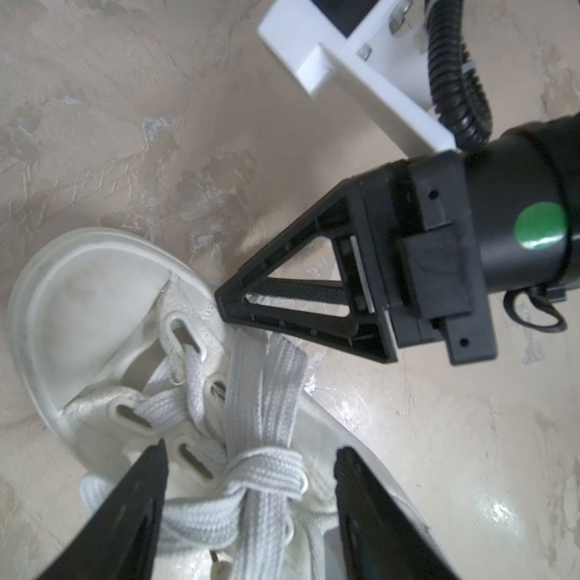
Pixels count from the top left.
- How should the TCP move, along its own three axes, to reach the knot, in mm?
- 7 millimetres to the right, then 22 millimetres down, then 15 millimetres forward
